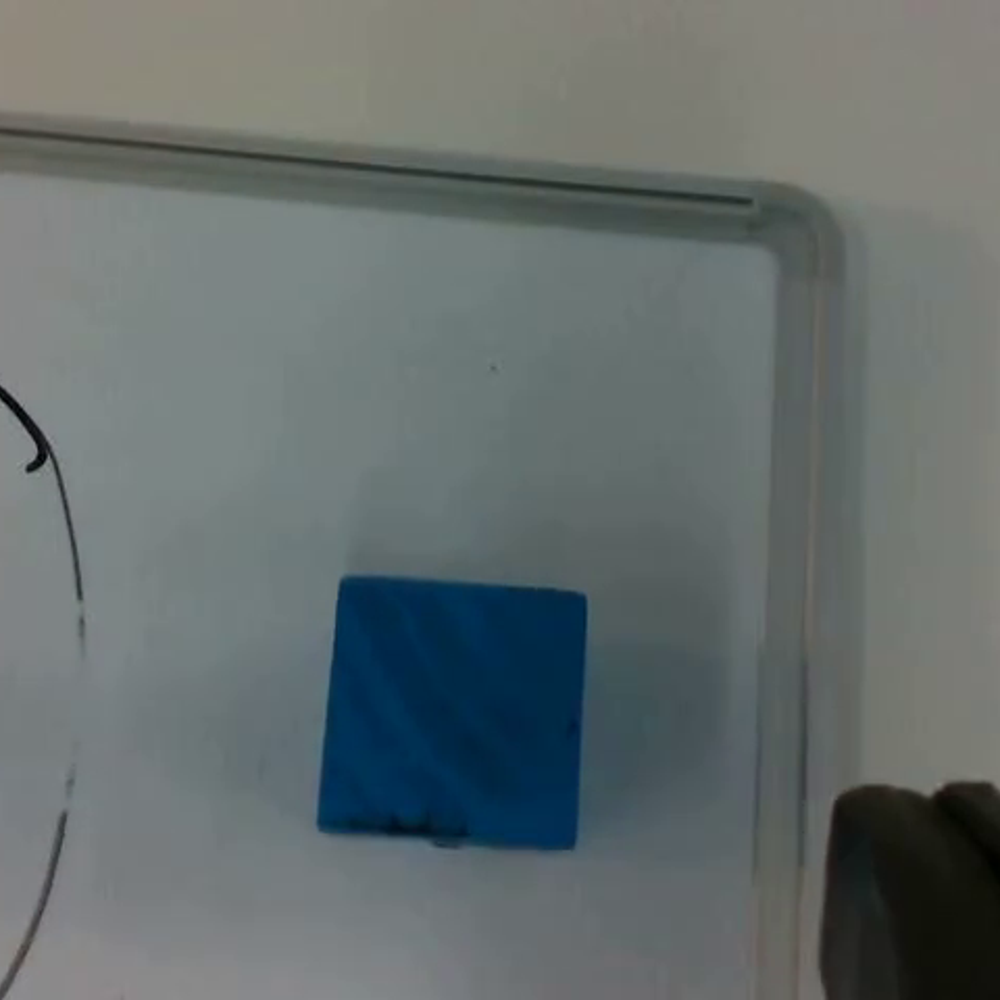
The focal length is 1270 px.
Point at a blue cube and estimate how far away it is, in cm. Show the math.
Pixel: (455, 713)
Edge pixels: (446, 845), (464, 585)
Apparent size = √((464 - 446)² + (845 - 585)²) = 261 px
Actual size ≈ 4.9 cm
Depth = focal length × actual size / apparent size = 1270 × 4.9 / 261 = 23.8 cm
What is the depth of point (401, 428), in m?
0.31
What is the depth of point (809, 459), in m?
0.31
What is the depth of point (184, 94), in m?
0.34
